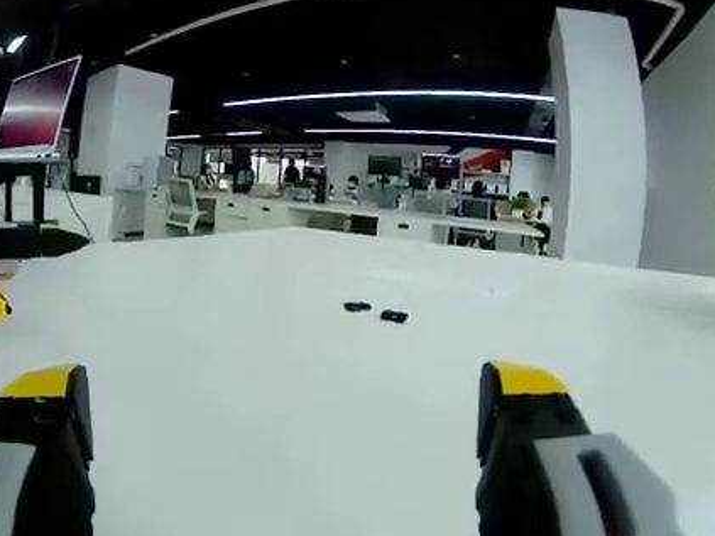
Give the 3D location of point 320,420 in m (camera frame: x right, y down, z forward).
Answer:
(-0.019, 0.097, 0.211)

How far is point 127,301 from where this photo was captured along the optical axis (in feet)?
1.123

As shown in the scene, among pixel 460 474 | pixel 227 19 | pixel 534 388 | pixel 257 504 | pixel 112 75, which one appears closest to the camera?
pixel 534 388

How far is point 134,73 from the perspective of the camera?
3.797m

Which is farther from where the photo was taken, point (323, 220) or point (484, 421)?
point (323, 220)

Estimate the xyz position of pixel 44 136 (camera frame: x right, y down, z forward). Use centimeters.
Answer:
(-67.3, -27.1, 51.4)

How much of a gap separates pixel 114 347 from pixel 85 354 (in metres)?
0.028

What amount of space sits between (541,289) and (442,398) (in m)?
0.466

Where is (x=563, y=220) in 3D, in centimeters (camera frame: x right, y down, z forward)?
(156.2, -28.4, 233.7)

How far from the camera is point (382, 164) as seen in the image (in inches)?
186.14

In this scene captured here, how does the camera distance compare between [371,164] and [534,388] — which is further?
[371,164]

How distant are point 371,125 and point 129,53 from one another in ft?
11.951

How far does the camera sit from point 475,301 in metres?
0.522

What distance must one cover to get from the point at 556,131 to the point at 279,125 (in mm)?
3700

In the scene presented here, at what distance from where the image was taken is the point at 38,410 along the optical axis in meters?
0.055

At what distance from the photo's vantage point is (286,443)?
0.597 ft

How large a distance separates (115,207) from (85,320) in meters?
4.798

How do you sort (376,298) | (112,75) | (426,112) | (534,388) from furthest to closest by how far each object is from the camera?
(426,112)
(112,75)
(376,298)
(534,388)

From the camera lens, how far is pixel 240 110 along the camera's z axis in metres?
4.637

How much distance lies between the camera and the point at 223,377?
240mm

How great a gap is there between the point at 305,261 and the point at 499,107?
5244 mm

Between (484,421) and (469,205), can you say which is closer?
(484,421)

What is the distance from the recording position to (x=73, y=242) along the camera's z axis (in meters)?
0.237
